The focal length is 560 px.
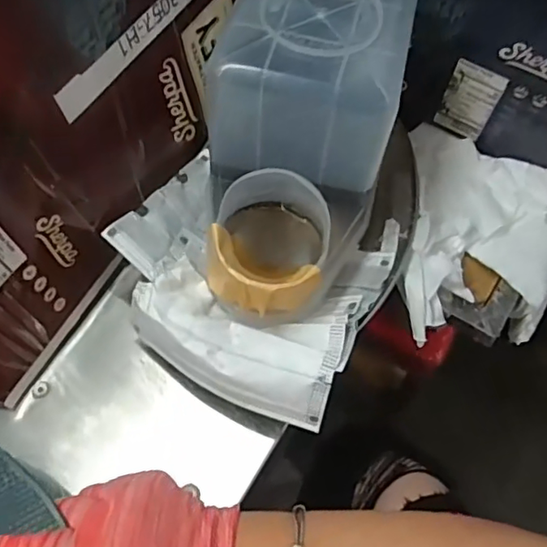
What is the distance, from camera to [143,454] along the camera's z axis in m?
0.658

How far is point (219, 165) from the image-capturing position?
0.446 m

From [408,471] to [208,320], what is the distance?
0.285 meters

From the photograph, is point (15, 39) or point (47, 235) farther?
point (47, 235)

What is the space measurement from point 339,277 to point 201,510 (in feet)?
0.674

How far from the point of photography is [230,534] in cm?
35.7

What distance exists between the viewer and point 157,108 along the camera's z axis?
1.499ft

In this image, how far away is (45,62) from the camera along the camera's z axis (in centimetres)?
34.2

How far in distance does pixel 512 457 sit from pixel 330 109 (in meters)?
0.954

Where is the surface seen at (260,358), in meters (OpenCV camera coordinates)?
(-0.010, 0.061, 0.408)

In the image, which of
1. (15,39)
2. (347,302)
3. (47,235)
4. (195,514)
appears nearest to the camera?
(15,39)

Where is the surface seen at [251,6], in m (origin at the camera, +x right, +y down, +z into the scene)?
(-0.016, -0.190, 0.388)

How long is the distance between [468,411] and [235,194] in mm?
875

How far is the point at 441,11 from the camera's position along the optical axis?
44.3 centimetres

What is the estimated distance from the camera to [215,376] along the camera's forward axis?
40.9cm

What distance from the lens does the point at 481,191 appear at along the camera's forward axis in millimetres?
510

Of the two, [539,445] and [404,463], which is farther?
[539,445]

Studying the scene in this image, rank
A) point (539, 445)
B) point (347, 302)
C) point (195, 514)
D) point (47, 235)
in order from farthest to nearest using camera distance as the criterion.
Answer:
point (539, 445), point (347, 302), point (47, 235), point (195, 514)

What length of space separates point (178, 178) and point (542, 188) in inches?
13.01

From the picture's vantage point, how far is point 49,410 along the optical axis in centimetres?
46.6

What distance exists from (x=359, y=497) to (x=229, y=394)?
0.764 feet

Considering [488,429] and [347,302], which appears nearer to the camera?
[347,302]

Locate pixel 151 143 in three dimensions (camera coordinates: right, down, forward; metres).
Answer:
(-0.104, -0.111, 0.470)
